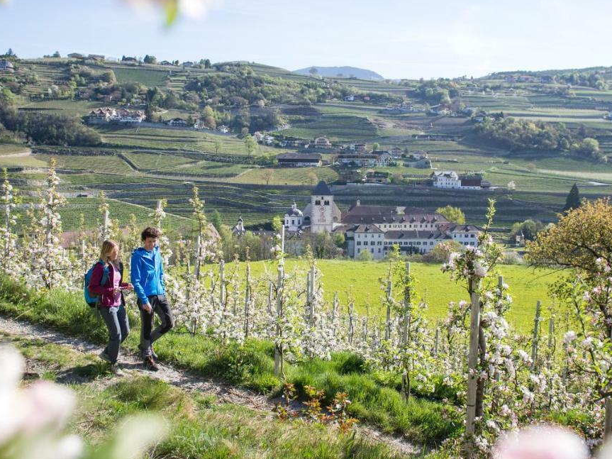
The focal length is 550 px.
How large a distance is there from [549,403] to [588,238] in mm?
12803

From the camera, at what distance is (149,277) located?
6693mm

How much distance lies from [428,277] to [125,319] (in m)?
35.7

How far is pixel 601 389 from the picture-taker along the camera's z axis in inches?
181

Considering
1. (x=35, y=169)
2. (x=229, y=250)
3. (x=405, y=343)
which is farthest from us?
(x=35, y=169)

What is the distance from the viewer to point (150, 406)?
547 cm

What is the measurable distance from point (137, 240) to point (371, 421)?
38.7 feet

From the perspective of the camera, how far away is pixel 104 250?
20.9 ft

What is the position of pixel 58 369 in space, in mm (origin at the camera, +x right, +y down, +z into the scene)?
(-2841, 1614, 6520)

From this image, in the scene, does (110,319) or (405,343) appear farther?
(405,343)

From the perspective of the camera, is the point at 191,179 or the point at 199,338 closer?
the point at 199,338

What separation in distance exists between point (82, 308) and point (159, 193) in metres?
61.0

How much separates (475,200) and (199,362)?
2951 inches

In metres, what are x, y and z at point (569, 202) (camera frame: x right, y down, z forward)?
(28.44, -2.91, 57.98)

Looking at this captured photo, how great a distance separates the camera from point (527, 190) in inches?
3027

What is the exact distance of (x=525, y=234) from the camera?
2361 inches

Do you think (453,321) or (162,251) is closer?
(453,321)

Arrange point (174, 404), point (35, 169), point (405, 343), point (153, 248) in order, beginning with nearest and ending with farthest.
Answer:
point (174, 404), point (153, 248), point (405, 343), point (35, 169)

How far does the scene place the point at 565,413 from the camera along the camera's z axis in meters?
7.85

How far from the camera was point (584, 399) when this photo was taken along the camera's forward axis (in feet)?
22.7

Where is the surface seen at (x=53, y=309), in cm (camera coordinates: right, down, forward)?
(-376, 119, 844)

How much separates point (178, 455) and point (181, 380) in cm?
267

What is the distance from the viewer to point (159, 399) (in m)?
5.58
